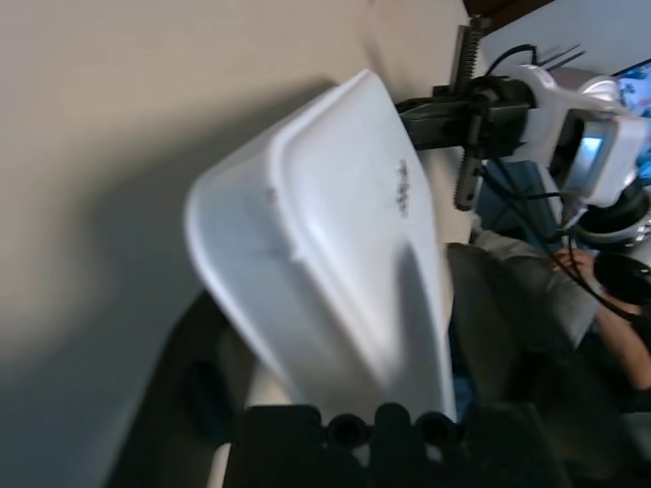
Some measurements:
Input: Which of the spot at pixel x=473, y=148 and the spot at pixel x=570, y=423 is at the front, depth-wise?
Output: The closer one is the spot at pixel x=570, y=423.
Input: Hey, which is nearer the camera, the spot at pixel x=70, y=377 or the spot at pixel x=543, y=51?
Output: The spot at pixel x=70, y=377 is in front.
Input: distance camera the spot at pixel x=284, y=263
A rough figure will do.
Output: Depth: 8cm.
Input: Distance, the spot at pixel x=543, y=51 to the spot at pixel x=287, y=317? A rough figure will do.
Output: Around 247cm, point to point.
Input: What's the range from the camera to the spot at pixel x=287, y=317? A rough figure will do.
Output: About 8cm.
Input: what depth is the spot at pixel x=593, y=388 at
A rough figure will do.
Output: 7cm.
Input: How far is the spot at pixel x=473, y=148 located from the spot at pixel x=284, y=263? A rough figure will do.
Output: About 24cm, straight-line.
